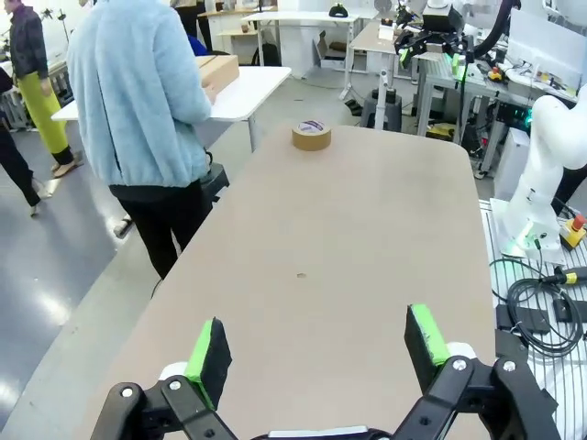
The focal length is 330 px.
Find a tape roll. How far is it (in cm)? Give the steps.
Location: (312, 135)
Edges: (292, 135), (330, 135)
Size in pixels = 330 - 292 = 38 px
Physical size: about 10.5 cm
Distance from the camera = focal length * physical size / size in pixels = 330 * 10.5 / 38 = 91.2 cm
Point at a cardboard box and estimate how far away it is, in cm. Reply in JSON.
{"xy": [215, 72], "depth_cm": 124.2}
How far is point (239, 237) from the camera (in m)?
0.654
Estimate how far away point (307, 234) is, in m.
0.656
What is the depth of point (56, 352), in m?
1.321
